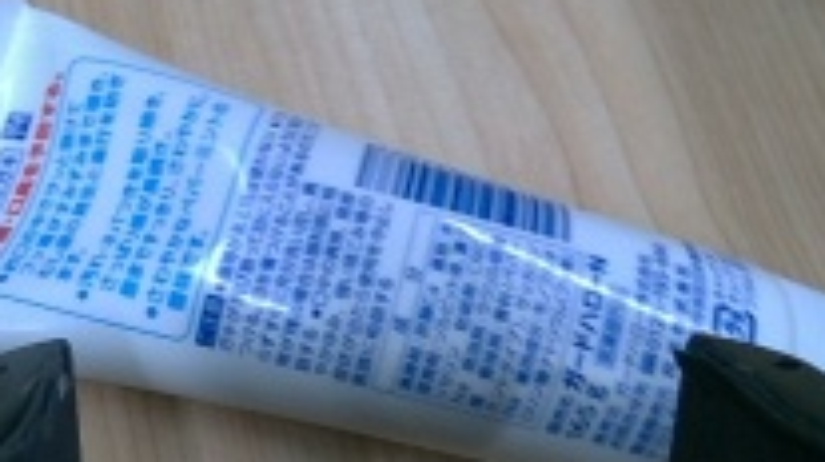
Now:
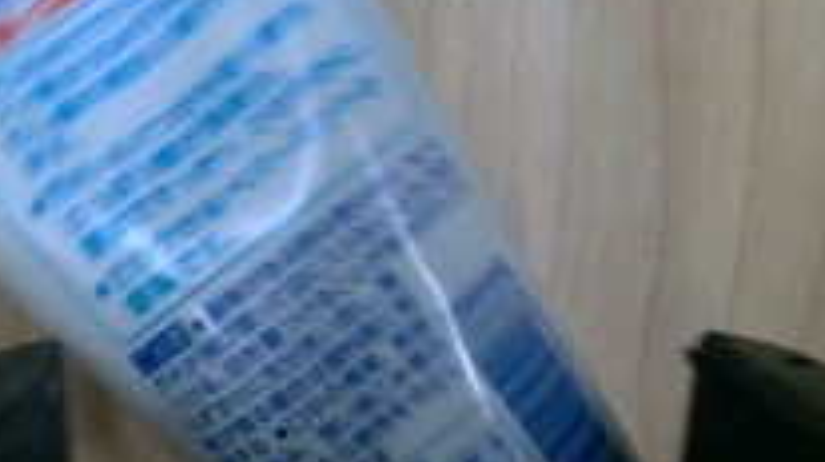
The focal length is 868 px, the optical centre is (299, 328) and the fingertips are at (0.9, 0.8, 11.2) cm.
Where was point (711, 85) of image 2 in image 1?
[544, 40]
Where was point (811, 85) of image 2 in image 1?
[611, 27]
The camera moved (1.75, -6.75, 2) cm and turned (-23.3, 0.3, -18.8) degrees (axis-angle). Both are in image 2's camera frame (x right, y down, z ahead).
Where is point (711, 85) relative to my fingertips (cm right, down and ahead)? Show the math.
Same point in image 1: (544, 40)
Lens distortion: small
Without the rotation = (544, 40) rotated by (23.3, -0.3, 18.8) degrees = (762, -302)
Disparity in y = -302 - 85 = -387 px
Pixels from centre = -302 - 328 = -630 px
Depth = (focal length * move down - pixels from centre * move ahead) / disparity = (868 * (-6.75) - (-630) * 2) / (-387) = (-5859 - (-1260)) / (-387) = -4599 / (-387) = 11.9 cm
Right of the camera = (x - centre x) * depth / focal length = (711 - 299) * 11.9 / 868 = 5.6 cm
Down from the camera = (y - centre y) * depth / focal length = (85 - 328) * 11.9 / 868 = -3.3 cm
Offset = (right, down, depth) - fingertips = (5.6, -3.3, 11.9) - (0.9, 0.8, 11.2) = (4.7, -4.1, 0.7) cm
Between the fingers? no
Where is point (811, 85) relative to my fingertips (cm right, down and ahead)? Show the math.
Same point in image 1: (611, 27)
Lens distortion: small
Without the rotation = (611, 27) rotated by (23.3, -0.3, 18.8) degrees = (845, -291)
Disparity in y = -291 - 85 = -376 px
Pixels from centre = -291 - 328 = -619 px
Depth = (focal length * move down - pixels from centre * move ahead) / disparity = (868 * (-6.75) - (-619) * 2) / (-376) = (-5859 - (-1238)) / (-376) = -4621 / (-376) = 12.3 cm
Right of the camera = (x - centre x) * depth / focal length = (811 - 299) * 12.3 / 868 = 7.3 cm
Down from the camera = (y - centre y) * depth / focal length = (85 - 328) * 12.3 / 868 = -3.4 cm
Offset = (right, down, depth) - fingertips = (7.3, -3.4, 12.3) - (0.9, 0.8, 11.2) = (6.4, -4.2, 1.1) cm
Between the fingers? no
